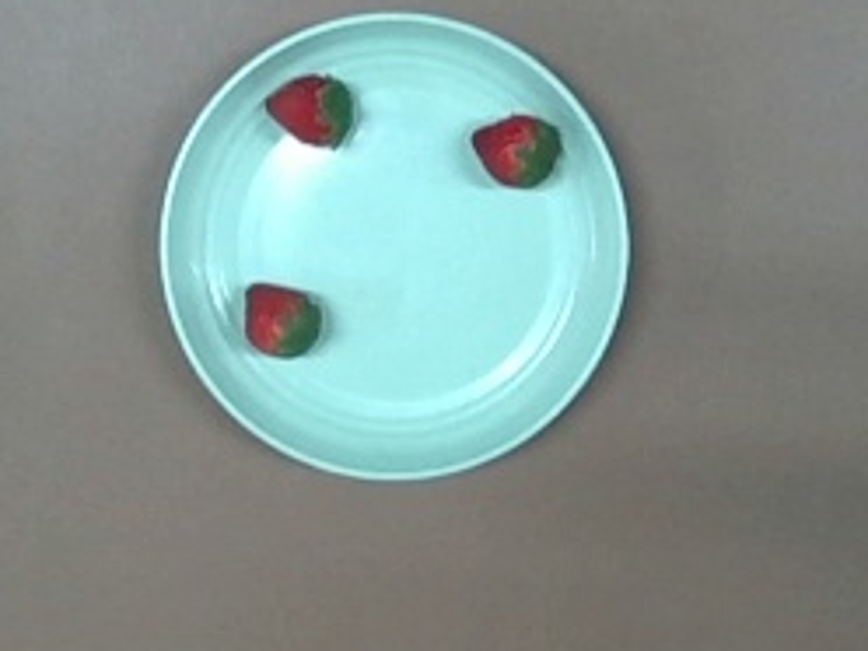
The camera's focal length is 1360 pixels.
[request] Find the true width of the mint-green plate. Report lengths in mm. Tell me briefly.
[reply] About 199 millimeters.
